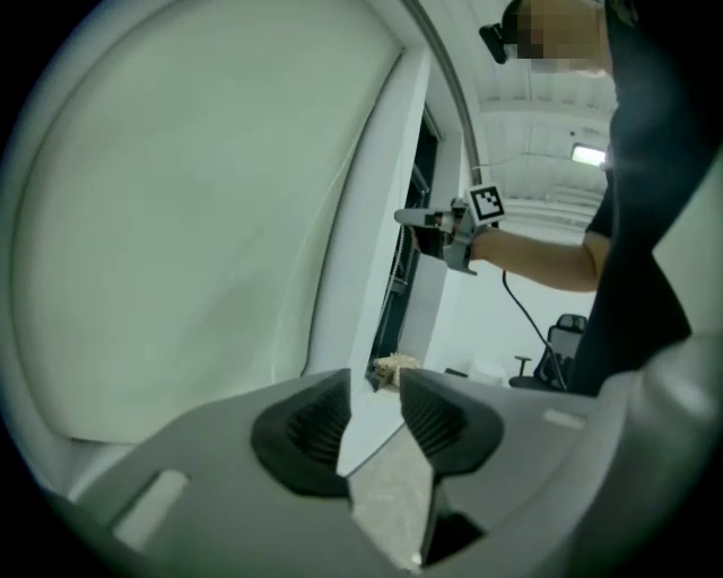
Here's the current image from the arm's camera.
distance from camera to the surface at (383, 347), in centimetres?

125.0

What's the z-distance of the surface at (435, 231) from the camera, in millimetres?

309

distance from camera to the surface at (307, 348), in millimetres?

526

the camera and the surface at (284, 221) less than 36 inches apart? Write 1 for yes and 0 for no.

1

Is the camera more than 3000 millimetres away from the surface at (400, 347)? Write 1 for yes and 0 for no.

0

